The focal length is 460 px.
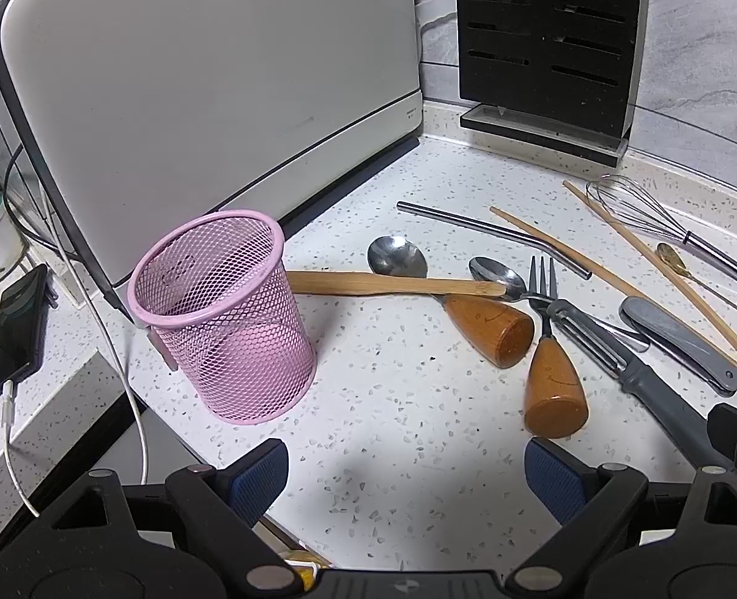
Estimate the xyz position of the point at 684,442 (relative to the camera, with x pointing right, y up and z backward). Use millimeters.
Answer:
(173, -76, -198)

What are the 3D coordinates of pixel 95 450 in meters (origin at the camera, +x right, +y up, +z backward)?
(-0.257, -0.133, -0.353)

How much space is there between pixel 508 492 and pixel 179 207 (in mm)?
275

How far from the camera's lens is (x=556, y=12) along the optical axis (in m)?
0.292

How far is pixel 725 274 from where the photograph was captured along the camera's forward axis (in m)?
0.295

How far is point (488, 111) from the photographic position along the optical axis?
1.385 ft

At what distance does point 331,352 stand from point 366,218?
0.496 ft

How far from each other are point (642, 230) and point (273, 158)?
31.7cm

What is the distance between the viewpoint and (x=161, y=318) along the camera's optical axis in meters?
0.196

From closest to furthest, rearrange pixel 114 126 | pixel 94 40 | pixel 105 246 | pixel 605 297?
pixel 94 40, pixel 114 126, pixel 105 246, pixel 605 297

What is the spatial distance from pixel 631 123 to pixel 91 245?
444 mm

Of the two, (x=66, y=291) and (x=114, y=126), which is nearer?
(x=114, y=126)

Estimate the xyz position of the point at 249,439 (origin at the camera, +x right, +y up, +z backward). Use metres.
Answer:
(-0.071, -0.082, -0.255)

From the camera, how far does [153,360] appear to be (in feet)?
1.022

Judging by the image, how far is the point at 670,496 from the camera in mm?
80

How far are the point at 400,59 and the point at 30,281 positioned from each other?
45.9 centimetres

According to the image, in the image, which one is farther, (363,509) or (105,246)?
(105,246)

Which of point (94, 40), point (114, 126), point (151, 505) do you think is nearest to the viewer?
point (151, 505)

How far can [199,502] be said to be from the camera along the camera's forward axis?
8.2 cm

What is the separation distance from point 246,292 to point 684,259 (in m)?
0.337

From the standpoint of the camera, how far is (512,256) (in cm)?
33.9

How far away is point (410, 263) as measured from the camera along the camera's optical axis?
1.061ft

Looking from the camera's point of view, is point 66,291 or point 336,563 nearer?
point 336,563
